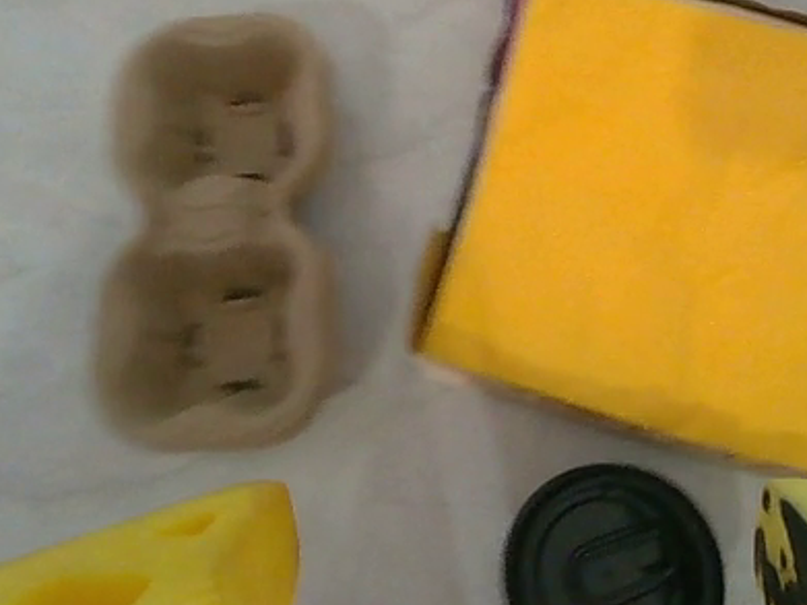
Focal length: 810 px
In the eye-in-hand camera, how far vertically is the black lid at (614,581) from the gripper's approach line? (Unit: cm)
down 21.7
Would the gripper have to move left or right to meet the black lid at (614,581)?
right
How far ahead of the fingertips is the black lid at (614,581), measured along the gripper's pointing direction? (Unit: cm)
17.2
